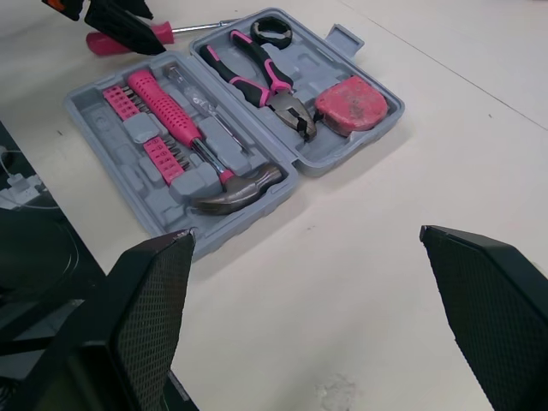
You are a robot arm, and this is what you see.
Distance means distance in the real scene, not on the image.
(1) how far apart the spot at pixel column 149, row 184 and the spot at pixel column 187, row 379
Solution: 148 millimeters
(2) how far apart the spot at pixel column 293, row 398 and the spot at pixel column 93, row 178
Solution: 232 millimeters
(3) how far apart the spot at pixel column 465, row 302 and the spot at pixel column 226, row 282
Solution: 188 millimeters
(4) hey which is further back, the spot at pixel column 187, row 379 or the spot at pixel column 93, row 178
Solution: The spot at pixel column 93, row 178
